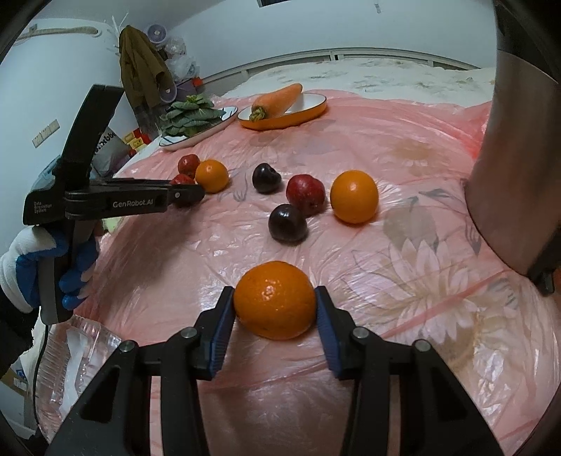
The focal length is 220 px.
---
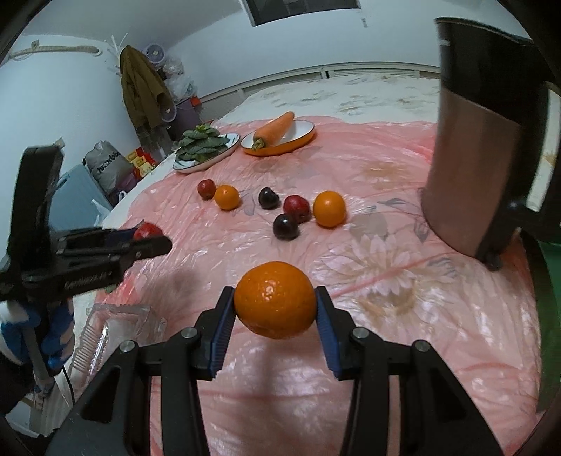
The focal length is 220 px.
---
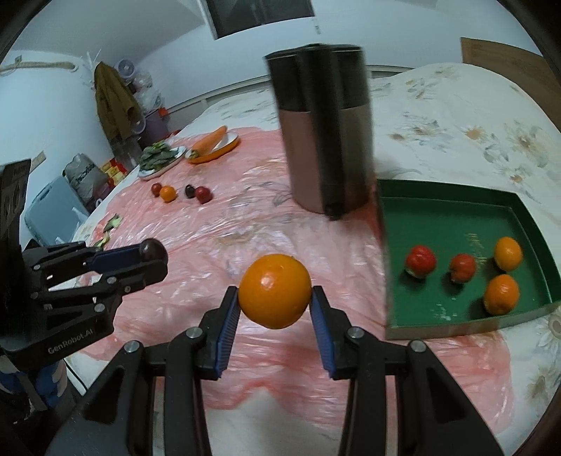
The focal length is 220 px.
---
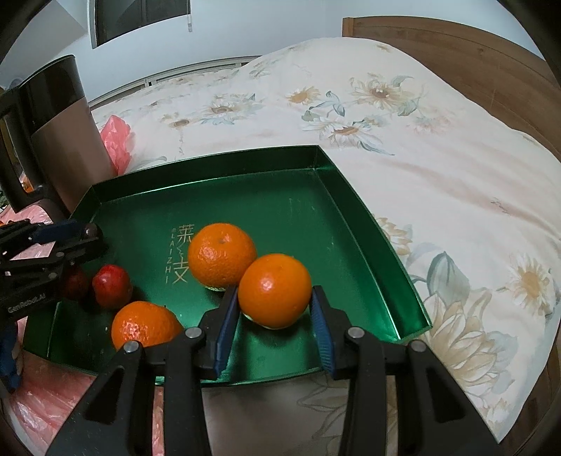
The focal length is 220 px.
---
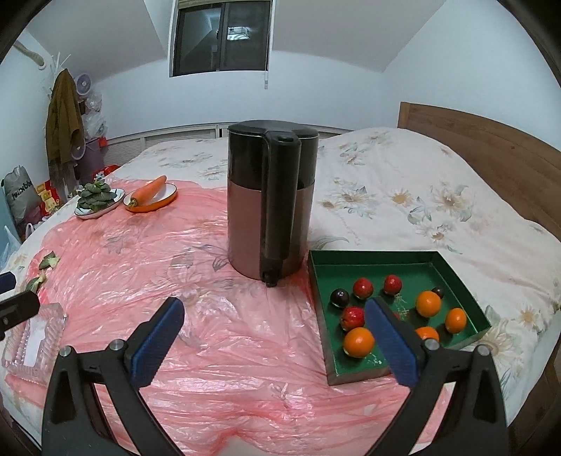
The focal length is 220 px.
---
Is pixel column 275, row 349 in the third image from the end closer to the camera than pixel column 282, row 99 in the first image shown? Yep.
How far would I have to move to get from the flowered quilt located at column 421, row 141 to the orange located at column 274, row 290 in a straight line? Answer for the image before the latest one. About 368 millimeters.
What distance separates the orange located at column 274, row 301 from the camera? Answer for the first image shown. About 94 millimeters.
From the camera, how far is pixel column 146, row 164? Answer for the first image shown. About 353 millimeters.
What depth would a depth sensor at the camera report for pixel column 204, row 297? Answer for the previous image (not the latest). About 141 millimeters.
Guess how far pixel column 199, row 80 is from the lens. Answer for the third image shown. About 1654 millimeters.
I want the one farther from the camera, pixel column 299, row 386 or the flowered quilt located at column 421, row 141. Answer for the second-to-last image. The flowered quilt located at column 421, row 141.
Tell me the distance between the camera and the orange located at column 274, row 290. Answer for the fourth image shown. About 99 millimeters.
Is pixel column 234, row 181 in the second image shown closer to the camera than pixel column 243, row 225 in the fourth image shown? Nope.
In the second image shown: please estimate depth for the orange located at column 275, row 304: About 94 millimeters.
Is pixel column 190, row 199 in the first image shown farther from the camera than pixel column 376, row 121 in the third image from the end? Nope.
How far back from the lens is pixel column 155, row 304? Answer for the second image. About 221 millimeters.
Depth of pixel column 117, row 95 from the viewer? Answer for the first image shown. About 101 millimeters.
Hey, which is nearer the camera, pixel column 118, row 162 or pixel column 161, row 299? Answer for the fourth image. Pixel column 161, row 299.
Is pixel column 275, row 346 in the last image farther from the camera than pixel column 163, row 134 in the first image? Nope.
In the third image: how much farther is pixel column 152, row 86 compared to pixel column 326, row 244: About 1388 millimeters.
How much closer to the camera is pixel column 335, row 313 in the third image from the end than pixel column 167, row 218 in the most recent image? 382 millimeters.
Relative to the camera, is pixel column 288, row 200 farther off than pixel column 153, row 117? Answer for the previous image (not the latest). Nope.
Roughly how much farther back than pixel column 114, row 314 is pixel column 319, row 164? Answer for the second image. About 120 millimeters.
